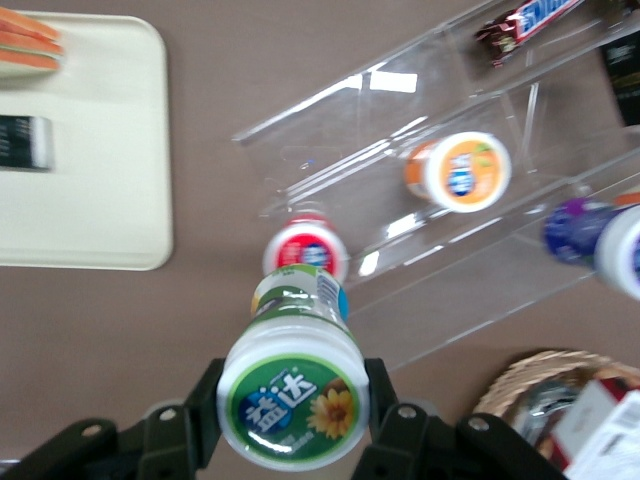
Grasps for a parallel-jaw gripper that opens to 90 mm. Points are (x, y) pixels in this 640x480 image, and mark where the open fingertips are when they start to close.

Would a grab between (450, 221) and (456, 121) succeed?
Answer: Yes

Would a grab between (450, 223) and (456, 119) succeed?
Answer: Yes

